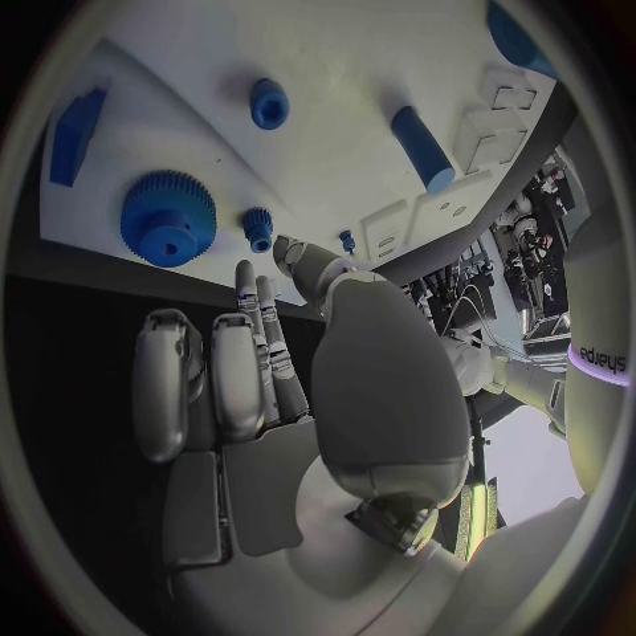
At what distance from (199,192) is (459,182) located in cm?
24.1

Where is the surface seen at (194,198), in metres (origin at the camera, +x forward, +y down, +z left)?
(0.075, -0.052, 0.064)

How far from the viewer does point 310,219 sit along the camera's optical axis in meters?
0.148

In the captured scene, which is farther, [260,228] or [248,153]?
[260,228]

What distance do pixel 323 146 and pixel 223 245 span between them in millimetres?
102

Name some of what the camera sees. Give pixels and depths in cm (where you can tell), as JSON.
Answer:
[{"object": "large blue gear", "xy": [164, 216], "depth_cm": 7.0}, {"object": "blue block", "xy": [74, 133]}, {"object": "small blue gear", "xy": [259, 229], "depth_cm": 11.5}]

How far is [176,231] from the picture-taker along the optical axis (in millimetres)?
77

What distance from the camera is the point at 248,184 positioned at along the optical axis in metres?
0.097

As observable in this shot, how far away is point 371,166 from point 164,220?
0.134 metres

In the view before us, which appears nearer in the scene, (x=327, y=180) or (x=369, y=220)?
(x=327, y=180)

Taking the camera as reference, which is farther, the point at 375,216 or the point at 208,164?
the point at 375,216

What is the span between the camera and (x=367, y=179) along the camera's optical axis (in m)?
0.119

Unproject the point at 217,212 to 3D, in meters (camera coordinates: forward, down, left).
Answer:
(0.105, -0.058, 0.066)

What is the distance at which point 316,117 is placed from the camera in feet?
0.223

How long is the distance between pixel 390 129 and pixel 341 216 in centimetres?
8.3

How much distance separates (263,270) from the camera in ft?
0.651

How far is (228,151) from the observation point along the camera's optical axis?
0.240 ft

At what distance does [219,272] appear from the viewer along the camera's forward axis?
167 millimetres
